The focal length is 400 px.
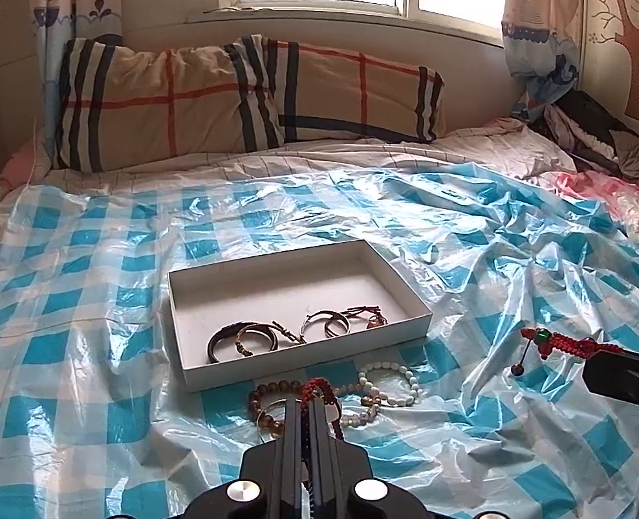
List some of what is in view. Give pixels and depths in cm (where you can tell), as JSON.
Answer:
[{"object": "white open box", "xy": [196, 351], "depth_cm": 43.0}, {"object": "dark red cord bracelet", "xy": [315, 388]}, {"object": "blue-checked plastic sheet", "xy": [41, 408], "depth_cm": 31.0}, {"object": "green bead", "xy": [544, 335]}]

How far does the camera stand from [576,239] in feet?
2.093

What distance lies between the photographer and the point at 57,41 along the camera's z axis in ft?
2.617

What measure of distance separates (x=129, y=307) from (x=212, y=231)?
26.1 cm

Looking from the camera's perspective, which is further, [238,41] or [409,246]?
[238,41]

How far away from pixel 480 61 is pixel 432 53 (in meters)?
0.225

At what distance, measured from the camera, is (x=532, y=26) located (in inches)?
45.74

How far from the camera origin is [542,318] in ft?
1.607

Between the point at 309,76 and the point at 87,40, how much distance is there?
0.662m

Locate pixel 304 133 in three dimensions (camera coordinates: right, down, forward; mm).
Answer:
(-39, -372, 1137)

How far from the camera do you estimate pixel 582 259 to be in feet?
2.009

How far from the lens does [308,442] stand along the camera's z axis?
0.098 m

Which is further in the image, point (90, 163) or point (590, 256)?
point (90, 163)

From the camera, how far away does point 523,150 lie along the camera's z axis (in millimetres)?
1173

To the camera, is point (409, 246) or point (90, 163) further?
point (90, 163)

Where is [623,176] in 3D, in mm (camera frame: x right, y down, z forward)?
(1058, -328, 1071)

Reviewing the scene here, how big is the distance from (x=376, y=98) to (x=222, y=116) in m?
0.472

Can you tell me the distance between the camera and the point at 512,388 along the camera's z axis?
379 mm
